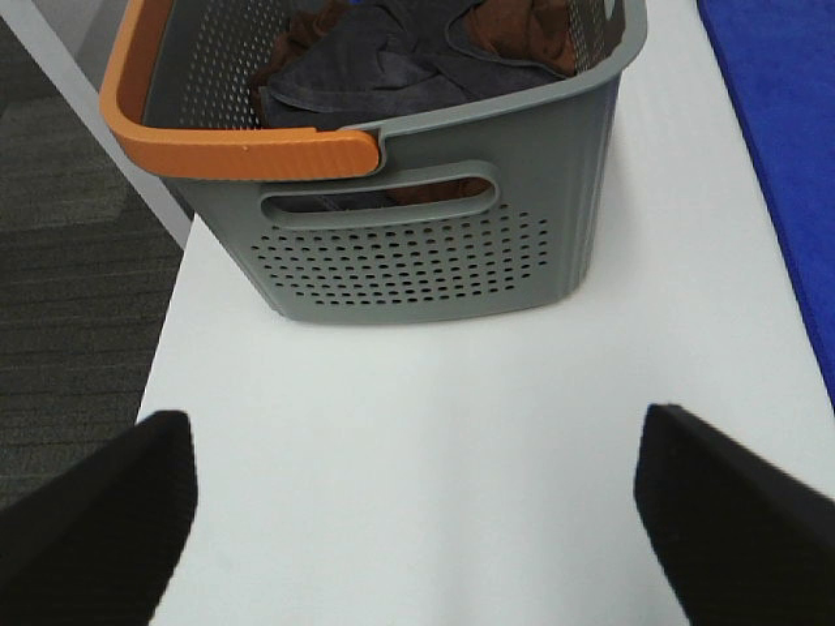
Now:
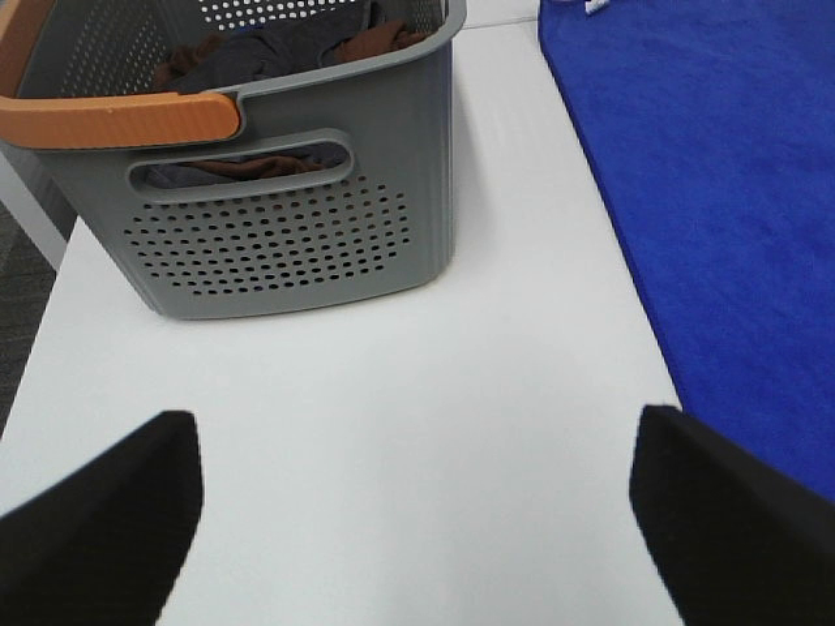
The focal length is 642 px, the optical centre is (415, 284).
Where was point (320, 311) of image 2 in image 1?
[441, 322]
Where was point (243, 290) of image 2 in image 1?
[365, 302]
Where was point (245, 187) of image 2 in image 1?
[378, 214]
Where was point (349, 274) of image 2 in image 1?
[476, 293]
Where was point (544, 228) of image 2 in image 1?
[695, 241]
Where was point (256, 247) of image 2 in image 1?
[382, 267]
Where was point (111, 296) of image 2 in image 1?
[233, 289]
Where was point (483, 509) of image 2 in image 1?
[615, 570]
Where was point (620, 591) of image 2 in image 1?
out of view
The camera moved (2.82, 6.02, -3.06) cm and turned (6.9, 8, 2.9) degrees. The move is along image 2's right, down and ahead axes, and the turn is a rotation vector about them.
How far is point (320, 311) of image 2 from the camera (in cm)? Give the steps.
In image 1: (441, 322)
Lens distortion: small
Without the rotation = (441, 322) rotated by (-6.9, -8, -2.9) degrees = (355, 402)
Parallax in y = 402 - 311 = 91 px
Pixels from centre = 402 - 284 = 118 px
Depth = (focal length * move down - pixels from centre * move ahead) / parallax = (642 * 6.02 - 118 * (-3.06)) / 91 = (3864.84 - (-361.08)) / 91 = 4225.92 / 91 = 46.4 cm
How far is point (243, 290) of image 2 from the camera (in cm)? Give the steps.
In image 1: (365, 302)
Lens distortion: small
Without the rotation = (365, 302) rotated by (-6.9, -8, -2.9) degrees = (275, 386)
Parallax in y = 386 - 290 = 96 px
Pixels from centre = 386 - 284 = 102 px
Depth = (focal length * move down - pixels from centre * move ahead) / parallax = (642 * 6.02 - 102 * (-3.06)) / 96 = (3864.84 - (-312.12)) / 96 = 4176.96 / 96 = 43.5 cm
